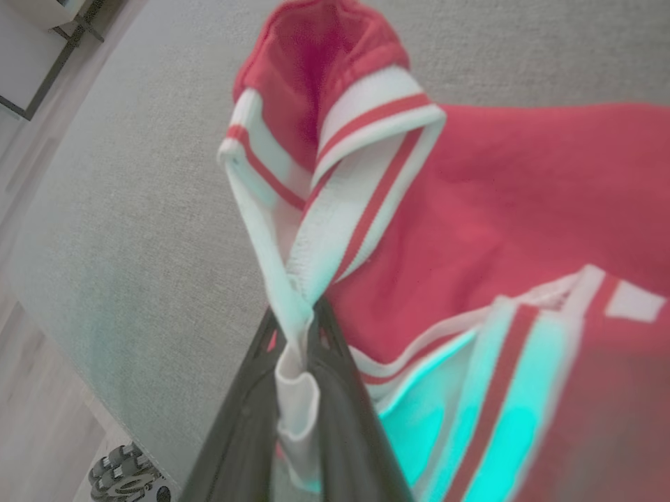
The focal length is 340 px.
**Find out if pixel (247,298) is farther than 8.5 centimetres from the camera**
Yes

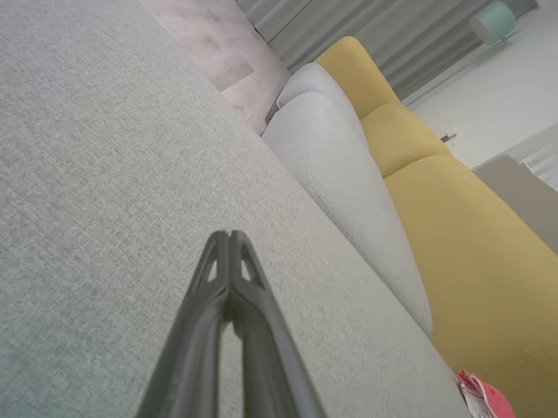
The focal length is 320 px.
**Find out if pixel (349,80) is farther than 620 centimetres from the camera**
No

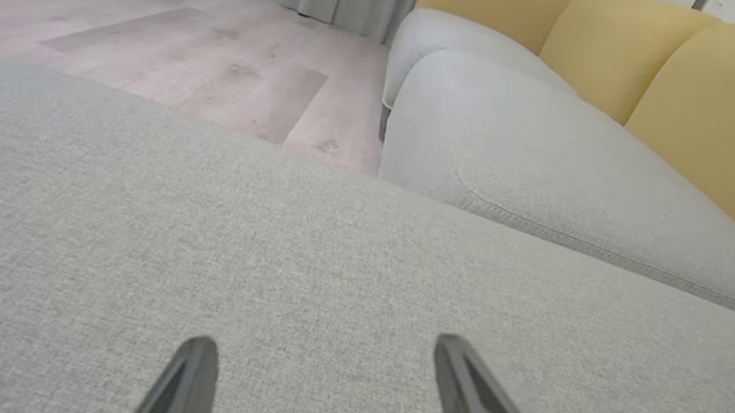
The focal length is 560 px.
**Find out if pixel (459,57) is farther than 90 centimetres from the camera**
Yes

